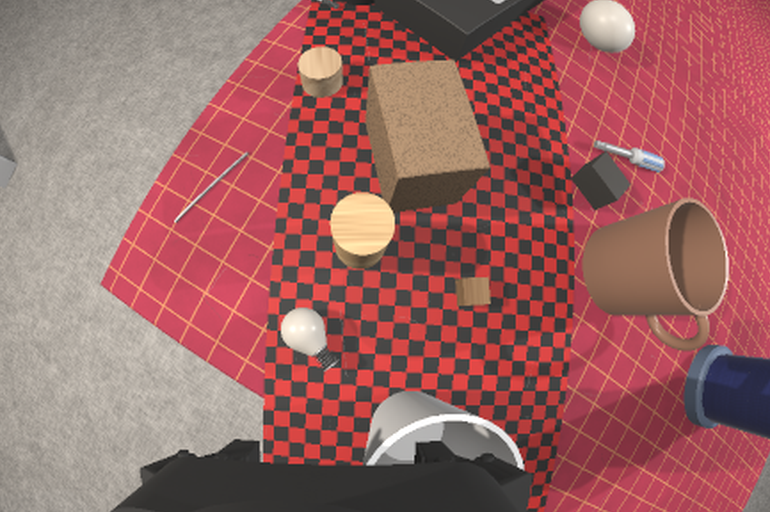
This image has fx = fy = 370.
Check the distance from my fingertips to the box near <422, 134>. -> About 6.9 in straight-line.
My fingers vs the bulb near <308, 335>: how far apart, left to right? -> That's 0.9 in left.
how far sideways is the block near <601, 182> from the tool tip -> Just about 8.0 in right.
